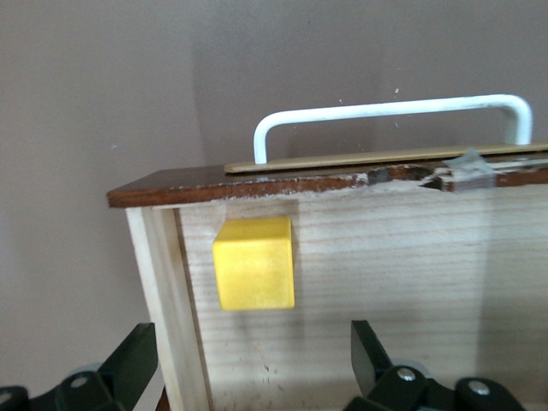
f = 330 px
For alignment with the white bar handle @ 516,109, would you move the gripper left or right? right
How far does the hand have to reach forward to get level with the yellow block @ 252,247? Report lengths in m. 0.034 m
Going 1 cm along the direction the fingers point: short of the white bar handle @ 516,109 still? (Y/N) Y
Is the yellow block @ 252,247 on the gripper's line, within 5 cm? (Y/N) Y
